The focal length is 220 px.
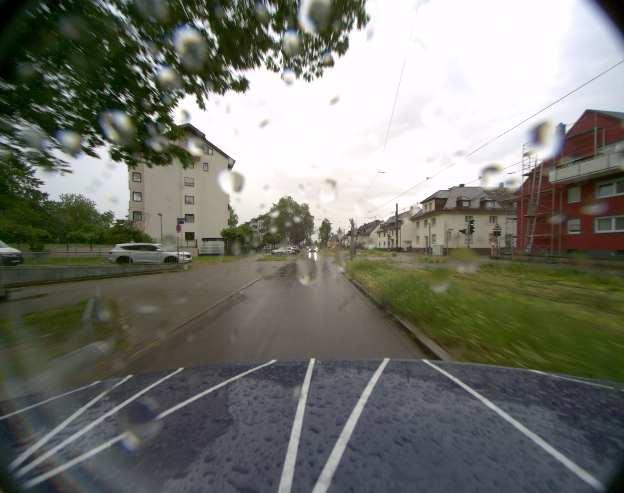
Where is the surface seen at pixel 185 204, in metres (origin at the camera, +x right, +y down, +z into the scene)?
(-18.98, -6.67, 32.67)

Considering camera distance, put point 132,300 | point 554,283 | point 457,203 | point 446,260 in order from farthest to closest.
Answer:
1. point 457,203
2. point 446,260
3. point 554,283
4. point 132,300

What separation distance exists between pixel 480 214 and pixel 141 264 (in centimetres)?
4203

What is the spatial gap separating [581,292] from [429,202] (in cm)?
3286

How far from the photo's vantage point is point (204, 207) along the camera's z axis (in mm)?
34137

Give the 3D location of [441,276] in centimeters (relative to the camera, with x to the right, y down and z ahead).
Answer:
(698, 150, 1194)

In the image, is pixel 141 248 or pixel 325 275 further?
pixel 141 248

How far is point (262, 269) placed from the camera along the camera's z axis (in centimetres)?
1553

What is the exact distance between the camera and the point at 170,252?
15639 millimetres

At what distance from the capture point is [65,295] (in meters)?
8.20

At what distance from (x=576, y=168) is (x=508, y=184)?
28.2m

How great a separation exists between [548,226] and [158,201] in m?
45.8

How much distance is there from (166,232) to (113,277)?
21.5 meters

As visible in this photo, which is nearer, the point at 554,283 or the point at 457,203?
the point at 554,283

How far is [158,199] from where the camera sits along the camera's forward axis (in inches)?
1232

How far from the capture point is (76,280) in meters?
12.6

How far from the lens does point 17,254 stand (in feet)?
40.1

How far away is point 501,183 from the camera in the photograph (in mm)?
38767

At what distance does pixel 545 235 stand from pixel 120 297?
31640 millimetres

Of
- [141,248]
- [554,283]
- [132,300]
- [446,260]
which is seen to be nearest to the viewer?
[132,300]

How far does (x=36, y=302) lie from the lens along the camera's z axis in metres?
6.60

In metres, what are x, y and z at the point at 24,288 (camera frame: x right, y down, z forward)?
(-15.09, 2.06, 11.44)
